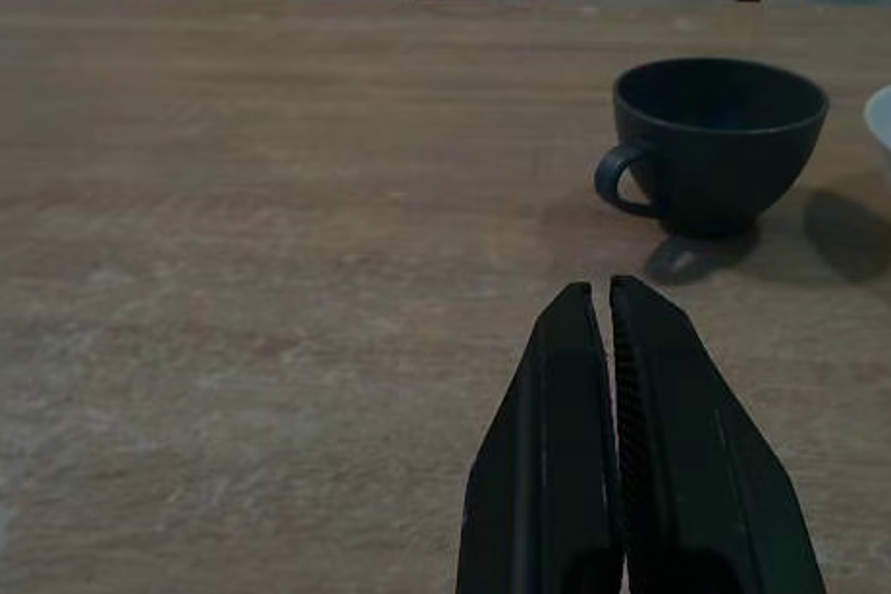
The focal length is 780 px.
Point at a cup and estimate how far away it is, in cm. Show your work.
Position in the image: (683, 128)
Opposite edges: (617, 126), (801, 167)
Span in the image = √((801 - 617)² + (167 - 126)²) = 189 px
True span ≈ 7.7 cm
Depth = focal length · true span / span in the image = 780 · 7.7 / 189 = 31.8 cm
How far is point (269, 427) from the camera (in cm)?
25.2
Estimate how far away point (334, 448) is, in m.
0.24
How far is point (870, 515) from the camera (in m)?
0.22
